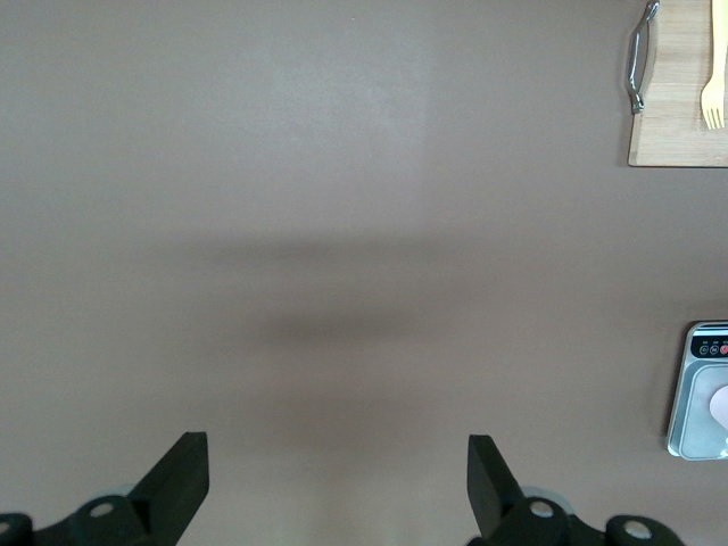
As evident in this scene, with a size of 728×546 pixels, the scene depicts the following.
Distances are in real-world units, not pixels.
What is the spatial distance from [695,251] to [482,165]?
31.0 centimetres

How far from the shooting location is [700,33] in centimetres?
49.3

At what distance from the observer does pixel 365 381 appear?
579mm

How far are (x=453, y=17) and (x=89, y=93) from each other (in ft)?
1.320

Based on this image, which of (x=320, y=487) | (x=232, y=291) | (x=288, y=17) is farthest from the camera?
(x=320, y=487)

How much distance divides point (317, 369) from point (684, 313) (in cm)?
49.6

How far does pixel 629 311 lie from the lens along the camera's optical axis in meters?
0.582

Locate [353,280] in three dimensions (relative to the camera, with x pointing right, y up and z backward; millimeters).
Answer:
(-18, -3, -544)

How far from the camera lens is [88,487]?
1.933 ft

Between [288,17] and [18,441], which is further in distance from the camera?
[18,441]

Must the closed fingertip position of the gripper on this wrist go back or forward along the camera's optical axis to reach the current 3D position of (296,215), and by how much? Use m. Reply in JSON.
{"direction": "forward", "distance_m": 0.355}

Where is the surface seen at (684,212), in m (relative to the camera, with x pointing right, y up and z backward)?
(0.401, 0.083, -0.552)

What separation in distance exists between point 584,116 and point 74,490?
0.809m

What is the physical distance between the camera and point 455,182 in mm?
523

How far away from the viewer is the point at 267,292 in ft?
1.771

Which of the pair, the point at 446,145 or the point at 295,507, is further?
the point at 295,507

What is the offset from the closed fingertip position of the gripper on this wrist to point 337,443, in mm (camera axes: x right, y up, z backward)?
(-31, -163, -436)

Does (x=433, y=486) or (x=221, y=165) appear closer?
(x=221, y=165)

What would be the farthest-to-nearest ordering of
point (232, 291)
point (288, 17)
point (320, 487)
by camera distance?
point (320, 487) → point (232, 291) → point (288, 17)

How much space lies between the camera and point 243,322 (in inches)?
21.54

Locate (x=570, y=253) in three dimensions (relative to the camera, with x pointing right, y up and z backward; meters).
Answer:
(0.257, 0.031, -0.556)

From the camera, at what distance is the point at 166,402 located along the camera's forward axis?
0.567 metres

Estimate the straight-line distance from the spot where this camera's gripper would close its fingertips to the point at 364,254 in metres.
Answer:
0.383

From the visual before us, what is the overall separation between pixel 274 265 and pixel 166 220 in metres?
0.134

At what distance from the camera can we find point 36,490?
0.585 metres

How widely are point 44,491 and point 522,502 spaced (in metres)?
0.711

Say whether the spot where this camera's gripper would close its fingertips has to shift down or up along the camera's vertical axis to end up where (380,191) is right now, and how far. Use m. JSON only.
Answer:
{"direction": "up", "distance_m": 0.164}
